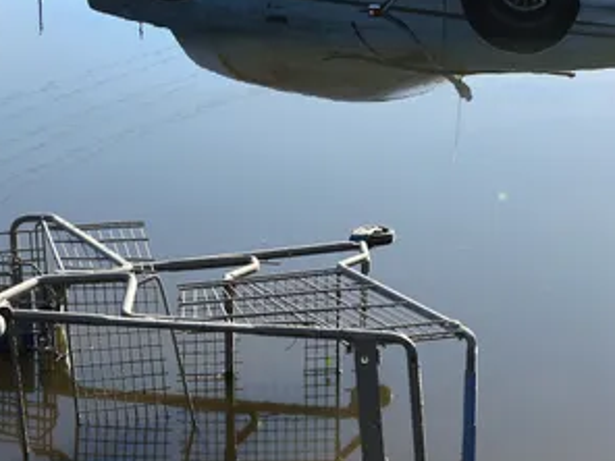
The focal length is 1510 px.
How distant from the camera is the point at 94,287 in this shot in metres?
6.40

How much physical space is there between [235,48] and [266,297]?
6.10m

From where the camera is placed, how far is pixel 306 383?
235 inches

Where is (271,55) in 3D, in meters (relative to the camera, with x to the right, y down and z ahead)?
(-0.27, -1.32, 11.28)

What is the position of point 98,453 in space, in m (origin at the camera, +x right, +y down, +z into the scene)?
(-0.75, 0.80, 5.47)

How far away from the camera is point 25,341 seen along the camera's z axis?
237 inches

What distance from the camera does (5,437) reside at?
5.60 m

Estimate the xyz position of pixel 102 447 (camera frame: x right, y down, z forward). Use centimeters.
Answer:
(-74, 78, 552)

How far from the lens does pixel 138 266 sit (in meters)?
5.56

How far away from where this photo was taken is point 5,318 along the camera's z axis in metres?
5.18

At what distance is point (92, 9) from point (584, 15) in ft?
14.2

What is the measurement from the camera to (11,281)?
20.0ft

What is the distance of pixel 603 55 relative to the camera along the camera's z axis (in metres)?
11.0

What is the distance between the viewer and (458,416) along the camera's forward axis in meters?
5.71
